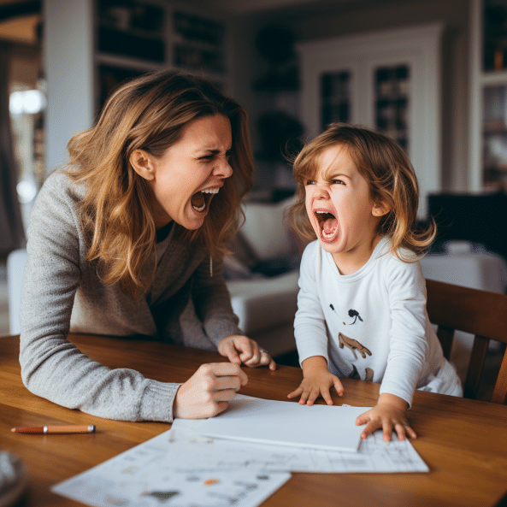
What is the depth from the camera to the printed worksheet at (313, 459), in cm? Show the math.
Edges: (169, 449), (417, 453)
Physical span parallel to the image plane ≈ 30.1 cm
Apparent span = sqrt((417 - 169)^2 + (453 - 449)^2) = 248 px
Focal length ≈ 560 px
Distance from the camera = focal length * physical span / apparent span = 560 * 30.1 / 248 = 68.0 cm
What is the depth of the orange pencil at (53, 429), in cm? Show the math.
Edges: (11, 430), (95, 429)
Physical span parallel to the image plane ≈ 11.2 cm
Apparent span = sqrt((95 - 11)^2 + (430 - 429)^2) = 84 px
Distance from the camera = focal length * physical span / apparent span = 560 * 11.2 / 84 = 74.7 cm
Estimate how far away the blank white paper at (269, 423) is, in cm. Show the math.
Edges: (175, 419), (361, 438)
Physical span parallel to the image plane ≈ 25.9 cm
Apparent span = sqrt((361 - 175)^2 + (438 - 419)^2) = 187 px
Distance from the camera = focal length * physical span / apparent span = 560 * 25.9 / 187 = 77.6 cm
